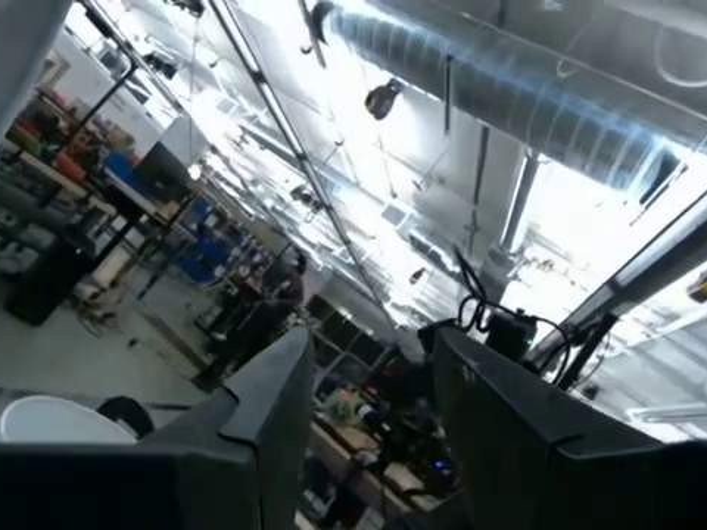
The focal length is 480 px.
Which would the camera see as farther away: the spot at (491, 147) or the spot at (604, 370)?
the spot at (604, 370)
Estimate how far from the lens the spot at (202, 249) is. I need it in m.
5.36 meters
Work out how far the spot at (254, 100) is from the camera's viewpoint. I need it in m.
4.76 meters
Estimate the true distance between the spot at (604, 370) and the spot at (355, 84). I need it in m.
3.70 meters
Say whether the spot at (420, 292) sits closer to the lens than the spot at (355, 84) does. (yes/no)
no
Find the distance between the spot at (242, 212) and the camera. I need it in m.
5.45 meters
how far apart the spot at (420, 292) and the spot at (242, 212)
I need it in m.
2.21 meters
